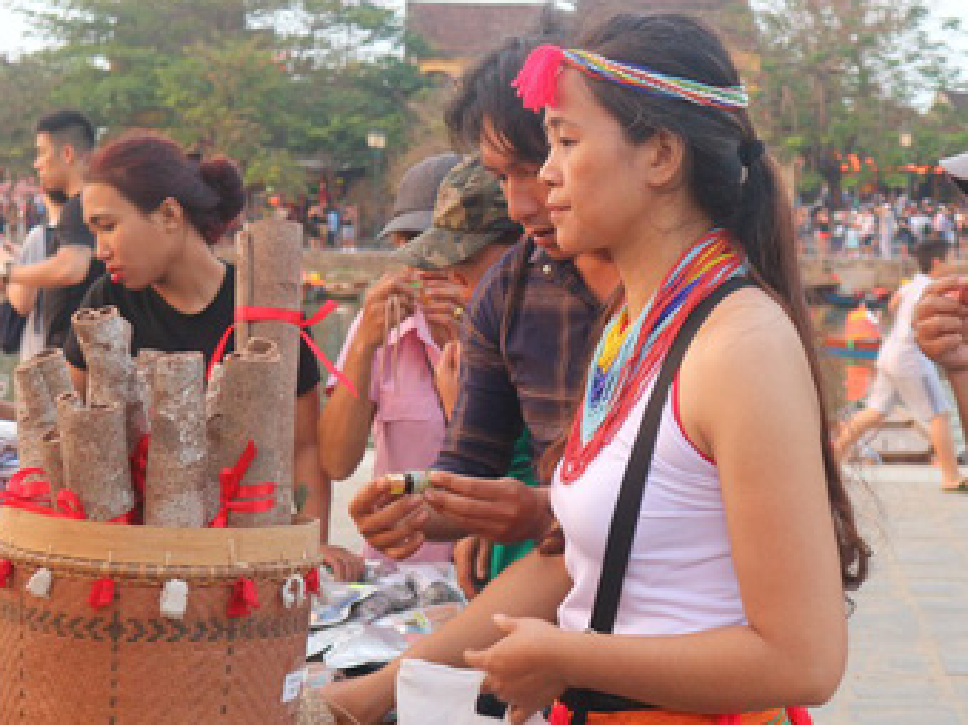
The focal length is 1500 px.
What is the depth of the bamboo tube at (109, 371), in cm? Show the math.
Endpoints: (107, 307), (132, 452)
Actual size: about 17.3 cm
Size in pixels = sqrt((132 - 107)^2 + (452 - 307)^2) = 147 px
Depth = focal length * actual size / size in pixels = 1500 * 17.3 / 147 = 176.5 cm
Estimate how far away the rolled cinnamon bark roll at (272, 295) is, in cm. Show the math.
Endpoints: (295, 221), (295, 395)
Actual size: about 22.1 cm
Size in pixels = 395 - 221 = 174 px
Depth = focal length * actual size / size in pixels = 1500 * 22.1 / 174 = 190.5 cm
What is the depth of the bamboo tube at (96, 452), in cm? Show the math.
Endpoints: (83, 399), (99, 522)
Actual size: about 13.9 cm
Size in pixels = sqrt((99 - 83)^2 + (522 - 399)^2) = 124 px
Depth = focal length * actual size / size in pixels = 1500 * 13.9 / 124 = 168.1 cm
